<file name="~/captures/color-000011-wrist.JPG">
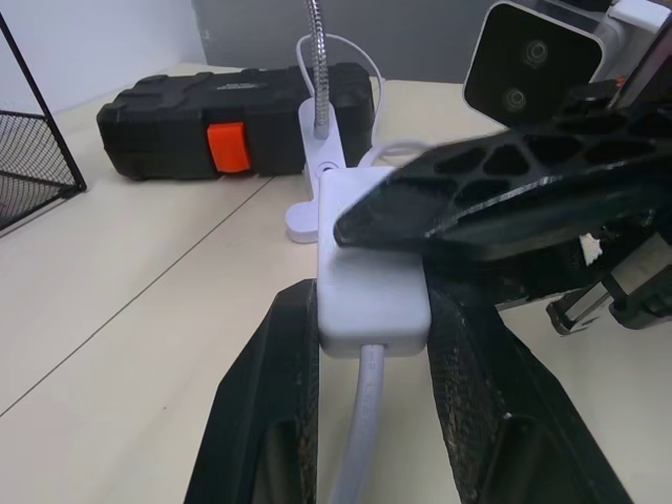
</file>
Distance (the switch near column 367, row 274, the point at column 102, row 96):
66 centimetres
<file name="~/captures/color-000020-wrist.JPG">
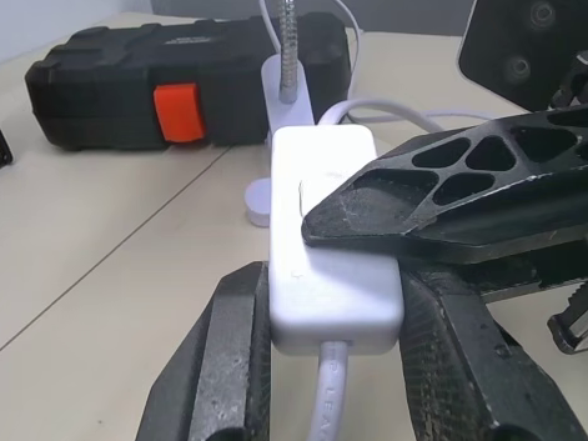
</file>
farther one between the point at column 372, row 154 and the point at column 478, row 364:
The point at column 372, row 154
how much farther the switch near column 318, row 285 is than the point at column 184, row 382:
2 centimetres
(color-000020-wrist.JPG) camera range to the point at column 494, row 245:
9 centimetres
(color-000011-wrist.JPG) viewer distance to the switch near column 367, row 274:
9 centimetres
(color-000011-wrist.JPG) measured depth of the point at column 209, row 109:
34 centimetres
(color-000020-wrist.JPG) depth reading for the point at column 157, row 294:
25 centimetres
